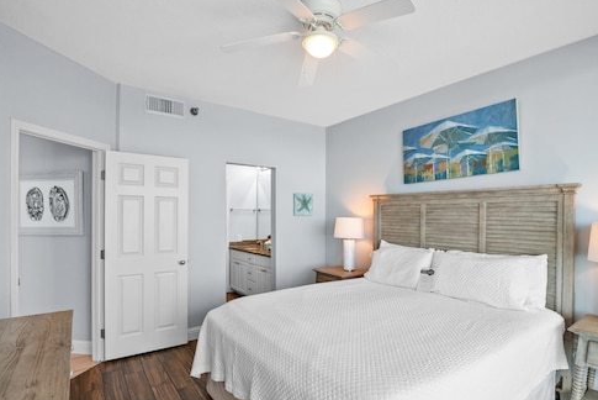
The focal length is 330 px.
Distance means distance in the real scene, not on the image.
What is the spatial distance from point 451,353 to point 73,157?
3.93 meters

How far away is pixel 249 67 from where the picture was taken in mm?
3040

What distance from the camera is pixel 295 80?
332 cm

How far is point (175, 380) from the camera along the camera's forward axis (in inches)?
113

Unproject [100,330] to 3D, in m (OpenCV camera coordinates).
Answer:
(-1.88, 1.26, 3.34)

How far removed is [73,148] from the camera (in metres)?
3.72

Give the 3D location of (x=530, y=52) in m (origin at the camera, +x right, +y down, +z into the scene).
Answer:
(1.87, -1.18, 2.58)

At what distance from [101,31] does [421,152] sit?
2960 millimetres

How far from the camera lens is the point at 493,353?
1553 mm

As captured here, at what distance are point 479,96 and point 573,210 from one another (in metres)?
1.32

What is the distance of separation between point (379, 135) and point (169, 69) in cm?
236

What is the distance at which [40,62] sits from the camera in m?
2.82

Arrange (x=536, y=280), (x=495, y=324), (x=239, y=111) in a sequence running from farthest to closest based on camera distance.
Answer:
1. (x=239, y=111)
2. (x=536, y=280)
3. (x=495, y=324)

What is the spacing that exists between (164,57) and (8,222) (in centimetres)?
166

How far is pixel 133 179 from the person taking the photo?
351 centimetres

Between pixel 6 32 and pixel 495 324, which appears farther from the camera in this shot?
pixel 6 32

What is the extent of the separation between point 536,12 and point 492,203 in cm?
145

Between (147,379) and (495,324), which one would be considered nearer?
(495,324)

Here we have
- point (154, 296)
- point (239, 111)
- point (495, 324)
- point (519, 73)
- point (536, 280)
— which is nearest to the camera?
point (495, 324)

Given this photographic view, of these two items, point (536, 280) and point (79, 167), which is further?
point (79, 167)

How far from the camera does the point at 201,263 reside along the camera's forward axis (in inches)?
155

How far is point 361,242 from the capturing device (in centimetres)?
428

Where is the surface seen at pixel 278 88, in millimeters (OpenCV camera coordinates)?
(-190, -1127, 3516)
